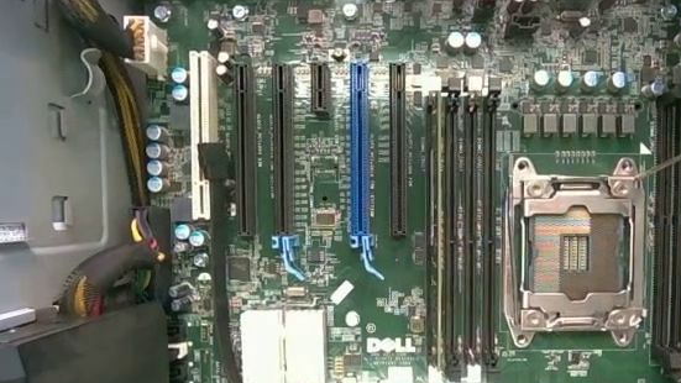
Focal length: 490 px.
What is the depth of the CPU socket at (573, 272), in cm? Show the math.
True span ≈ 8.3 cm
Opposite edges: (573, 329), (574, 176)
Apparent span = sqrt((574 - 573)^2 + (329 - 176)^2) = 153 px
Distance from the camera = focal length * true span / apparent span = 490 * 8.3 / 153 = 26.6 cm
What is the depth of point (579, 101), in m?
0.263
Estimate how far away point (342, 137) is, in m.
0.264
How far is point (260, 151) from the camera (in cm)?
26.4
